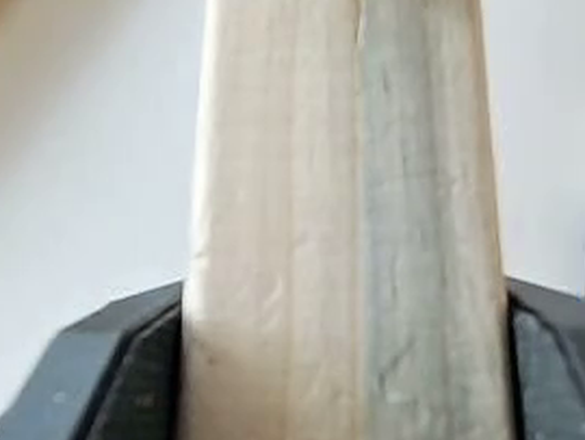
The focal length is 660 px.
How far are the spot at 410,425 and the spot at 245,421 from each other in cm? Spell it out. two centimetres
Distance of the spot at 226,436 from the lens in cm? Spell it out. eight centimetres
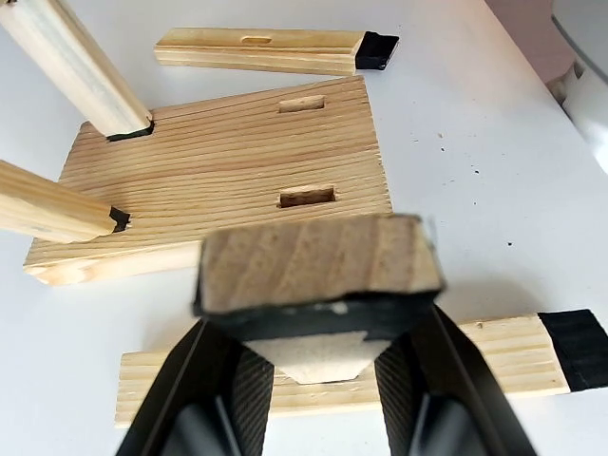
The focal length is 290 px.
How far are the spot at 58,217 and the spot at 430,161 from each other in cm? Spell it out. twenty-three centimetres
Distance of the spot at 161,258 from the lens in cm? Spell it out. seventeen centimetres
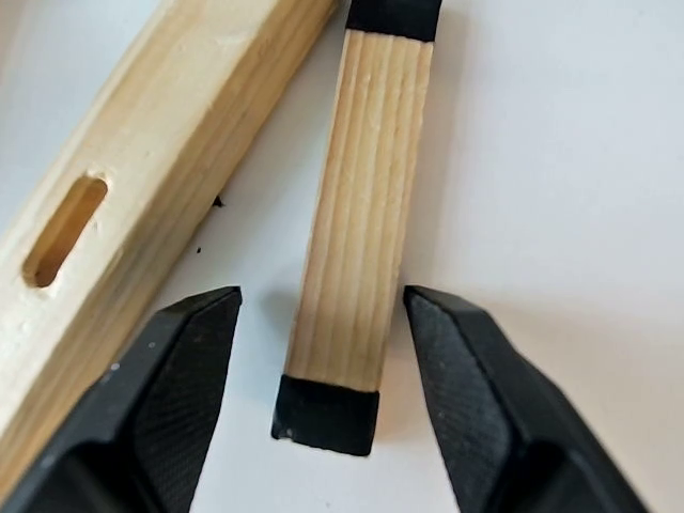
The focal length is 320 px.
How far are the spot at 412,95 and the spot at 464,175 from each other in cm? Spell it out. three centimetres
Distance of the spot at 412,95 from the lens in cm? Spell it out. ten centimetres
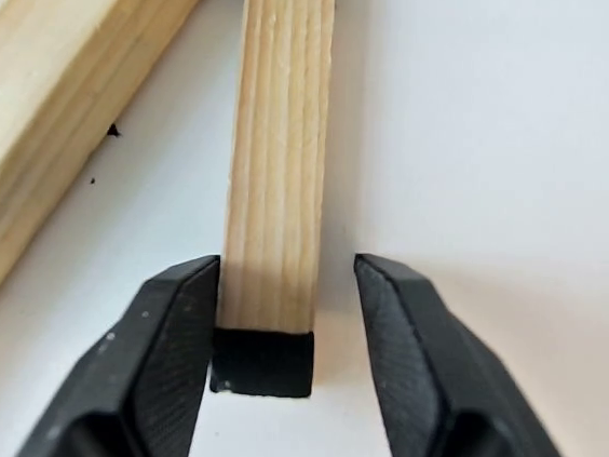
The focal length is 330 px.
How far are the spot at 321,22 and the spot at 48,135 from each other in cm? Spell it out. nine centimetres
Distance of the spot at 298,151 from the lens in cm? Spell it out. ten centimetres
